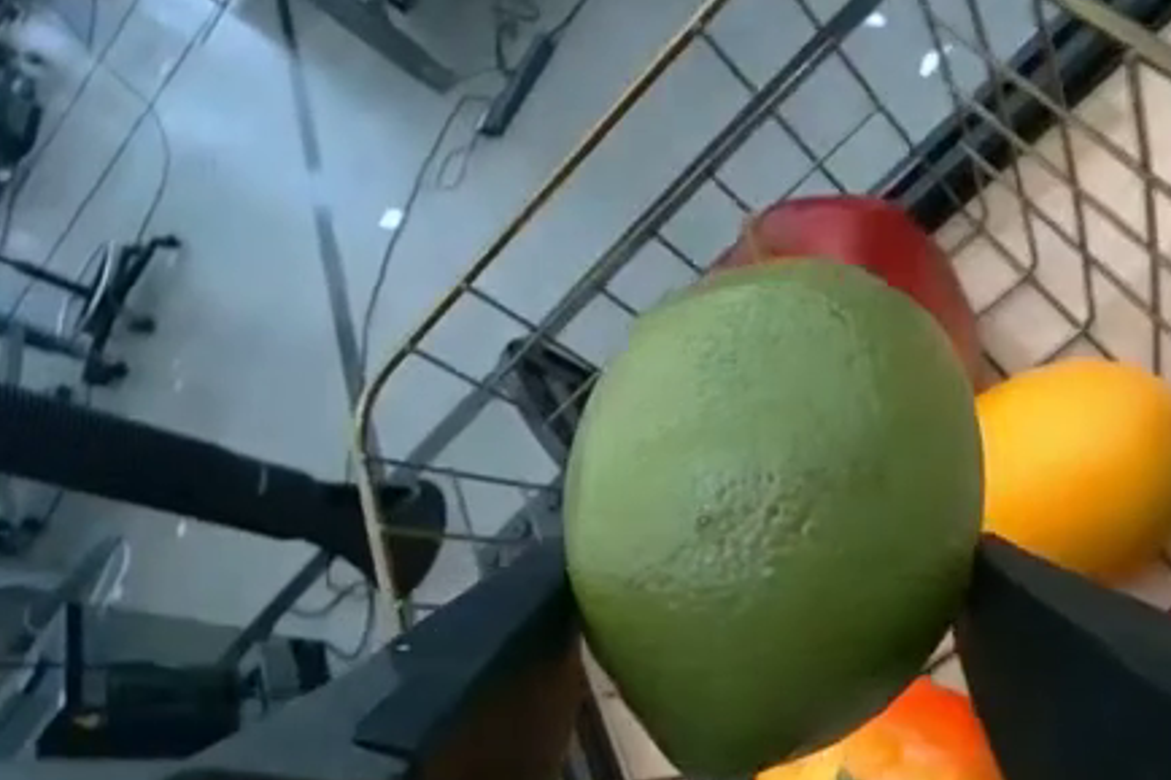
Query: i wonder if the round green lime-like fruit at 773,506 is wider than 7 cm
[1] No
[2] Yes
Result: 1
Query: Tell me which of the round green lime-like fruit at 773,506 and the red apple sits nearer to the lens.
[1] the red apple
[2] the round green lime-like fruit
Result: 2
Query: For the log: distance between the round green lime-like fruit at 773,506 and the yellow-orange round fruit at 1077,462?
[1] 26.3 cm
[2] 10.0 cm
[3] 16.2 cm
[4] 42.5 cm
Result: 3
